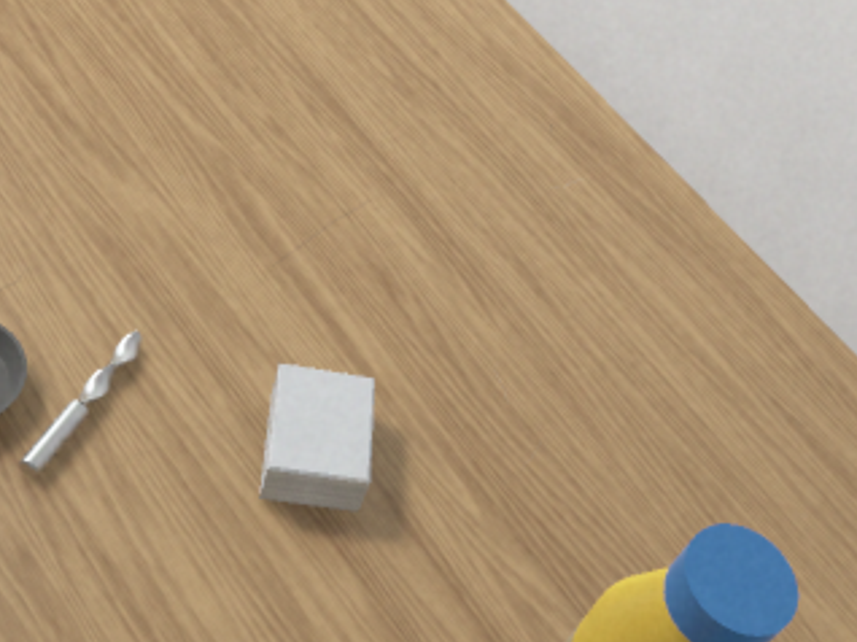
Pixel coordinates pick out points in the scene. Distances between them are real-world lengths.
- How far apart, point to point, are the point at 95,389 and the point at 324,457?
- roughly 0.086 m
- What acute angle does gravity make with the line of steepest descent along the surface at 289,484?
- roughly 2 deg
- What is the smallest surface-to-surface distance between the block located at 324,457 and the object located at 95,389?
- roughly 0.051 m
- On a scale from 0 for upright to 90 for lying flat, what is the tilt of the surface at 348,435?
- roughly 90 deg
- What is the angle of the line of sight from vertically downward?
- roughly 42 deg
